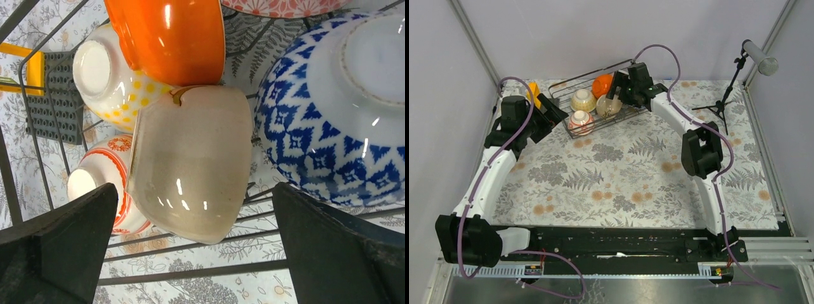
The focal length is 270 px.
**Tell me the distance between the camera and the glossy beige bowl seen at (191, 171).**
150 millimeters

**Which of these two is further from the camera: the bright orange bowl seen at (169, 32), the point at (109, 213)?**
The bright orange bowl seen at (169, 32)

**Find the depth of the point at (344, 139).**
126 millimeters

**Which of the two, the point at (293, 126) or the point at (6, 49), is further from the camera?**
The point at (6, 49)

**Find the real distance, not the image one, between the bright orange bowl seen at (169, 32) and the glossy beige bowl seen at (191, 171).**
82 millimeters

